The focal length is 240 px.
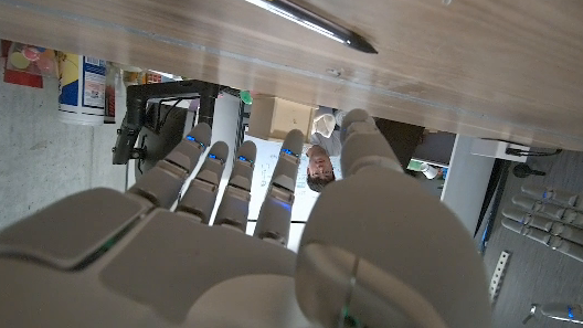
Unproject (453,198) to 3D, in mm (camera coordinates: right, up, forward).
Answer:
(1149, -229, 1830)

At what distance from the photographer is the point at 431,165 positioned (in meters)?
1.969

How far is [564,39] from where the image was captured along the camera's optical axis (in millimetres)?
143

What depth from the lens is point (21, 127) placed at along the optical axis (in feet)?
2.289

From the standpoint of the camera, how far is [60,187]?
0.956m

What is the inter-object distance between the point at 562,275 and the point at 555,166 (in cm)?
61.6

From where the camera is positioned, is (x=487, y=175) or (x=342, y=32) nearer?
(x=342, y=32)

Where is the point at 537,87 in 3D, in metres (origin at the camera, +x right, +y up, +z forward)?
(0.212, 0.061, 0.229)

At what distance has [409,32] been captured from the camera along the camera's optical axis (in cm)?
15.8

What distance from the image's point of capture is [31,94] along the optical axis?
0.728m

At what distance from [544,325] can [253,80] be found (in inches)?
91.62

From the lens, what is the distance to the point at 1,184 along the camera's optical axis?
0.642 m

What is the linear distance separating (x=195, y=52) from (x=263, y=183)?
1.835m

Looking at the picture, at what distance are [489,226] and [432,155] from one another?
0.641m

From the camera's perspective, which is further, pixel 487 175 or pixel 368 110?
pixel 487 175

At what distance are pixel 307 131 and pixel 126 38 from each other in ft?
1.603

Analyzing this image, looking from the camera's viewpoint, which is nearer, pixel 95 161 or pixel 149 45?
pixel 149 45

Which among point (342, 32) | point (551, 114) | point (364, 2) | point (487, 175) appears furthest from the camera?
point (487, 175)

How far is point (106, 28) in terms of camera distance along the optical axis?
234mm

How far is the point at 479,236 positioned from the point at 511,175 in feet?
1.604

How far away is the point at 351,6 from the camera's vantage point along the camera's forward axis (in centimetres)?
13.7

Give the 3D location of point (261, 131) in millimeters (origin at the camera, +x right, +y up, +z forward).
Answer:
(-83, 79, 653)

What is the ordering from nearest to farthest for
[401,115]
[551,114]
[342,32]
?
[342,32] → [551,114] → [401,115]
